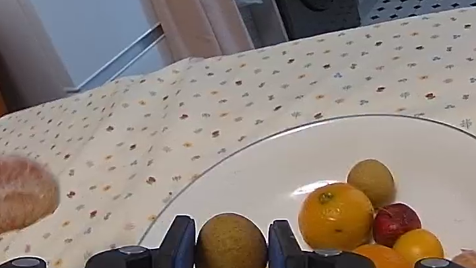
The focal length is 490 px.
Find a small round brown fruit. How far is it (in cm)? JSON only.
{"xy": [229, 251], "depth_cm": 11.8}
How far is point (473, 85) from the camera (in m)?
0.340
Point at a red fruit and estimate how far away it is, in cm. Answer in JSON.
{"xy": [398, 218], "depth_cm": 23.3}
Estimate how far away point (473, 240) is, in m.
0.217
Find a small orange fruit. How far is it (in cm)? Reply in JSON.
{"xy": [336, 216], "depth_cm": 23.8}
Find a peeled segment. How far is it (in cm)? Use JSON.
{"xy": [9, 192], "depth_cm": 19.6}
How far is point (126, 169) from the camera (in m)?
0.419
